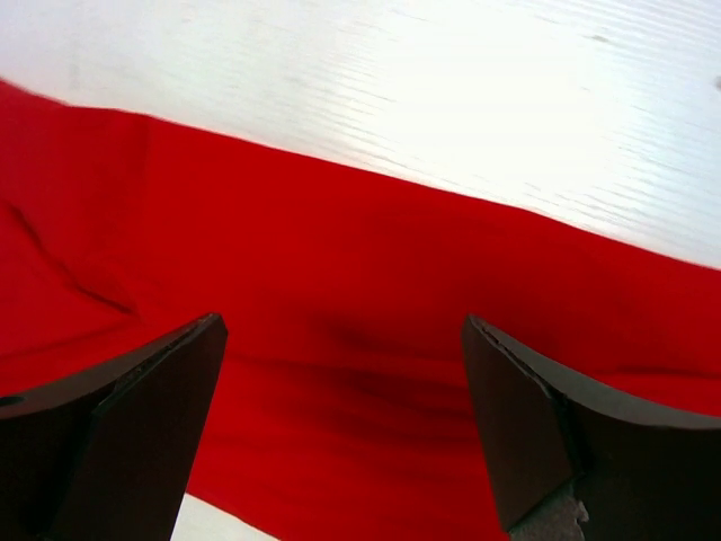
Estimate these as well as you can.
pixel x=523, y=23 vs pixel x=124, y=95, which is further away pixel x=124, y=95
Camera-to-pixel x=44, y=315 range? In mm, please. 283 mm
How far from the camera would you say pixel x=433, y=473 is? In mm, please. 234 mm
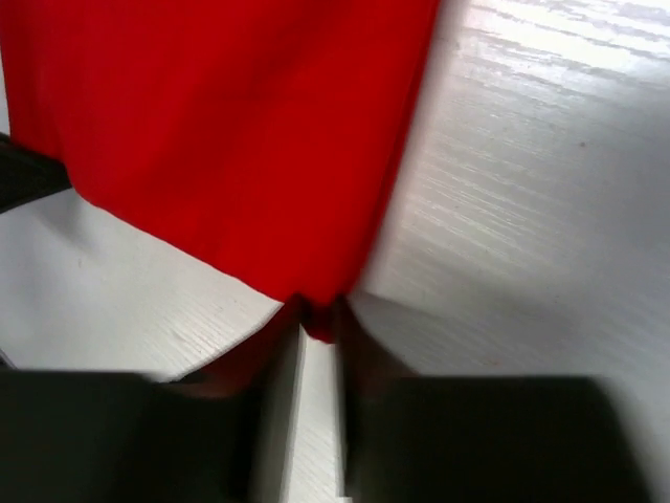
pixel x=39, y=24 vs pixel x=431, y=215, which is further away pixel x=39, y=24
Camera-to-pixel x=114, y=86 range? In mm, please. 190 mm
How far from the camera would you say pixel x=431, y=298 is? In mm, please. 133 mm
